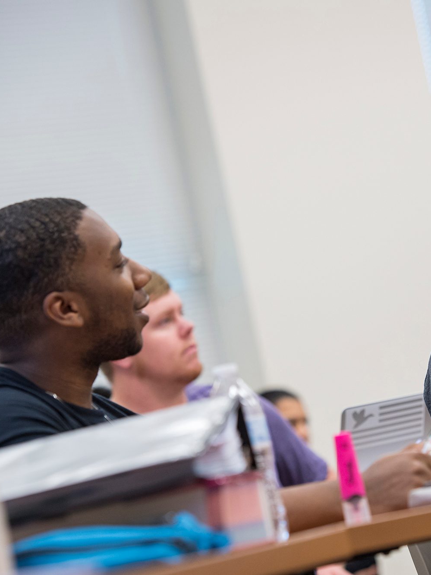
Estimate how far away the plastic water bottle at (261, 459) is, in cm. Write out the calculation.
Edges: (213, 369), (288, 534)
Physical size: about 23.2 cm
Apparent size = sqrt((288 - 213)^2 + (534 - 369)^2) = 181 px
Focal length: about 3270 px
Depth = focal length * physical size / apparent size = 3270 * 23.2 / 181 = 419.1 cm
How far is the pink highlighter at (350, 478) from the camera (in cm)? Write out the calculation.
Edges: (341, 431), (359, 524)
Physical size: about 12.3 cm
Apparent size = sqrt((359 - 341)^2 + (524 - 431)^2) = 95 px
Depth = focal length * physical size / apparent size = 3270 * 12.3 / 95 = 423.4 cm
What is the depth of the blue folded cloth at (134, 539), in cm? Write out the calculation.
Edges: (16, 562), (225, 533)
Physical size: about 24.3 cm
Apparent size = sqrt((225 - 16)^2 + (562 - 533)^2) = 211 px
Depth = focal length * physical size / apparent size = 3270 * 24.3 / 211 = 376.6 cm
